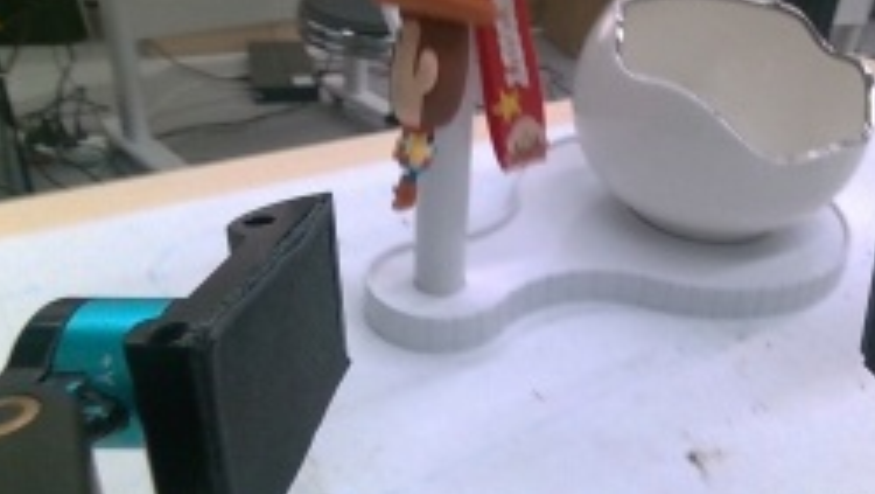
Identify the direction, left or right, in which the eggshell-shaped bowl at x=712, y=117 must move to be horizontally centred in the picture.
left
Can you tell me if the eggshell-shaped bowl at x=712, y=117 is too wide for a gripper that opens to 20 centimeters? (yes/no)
No
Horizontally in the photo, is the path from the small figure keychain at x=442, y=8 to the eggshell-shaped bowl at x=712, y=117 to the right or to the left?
right
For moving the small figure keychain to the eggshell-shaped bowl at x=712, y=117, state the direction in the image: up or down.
down
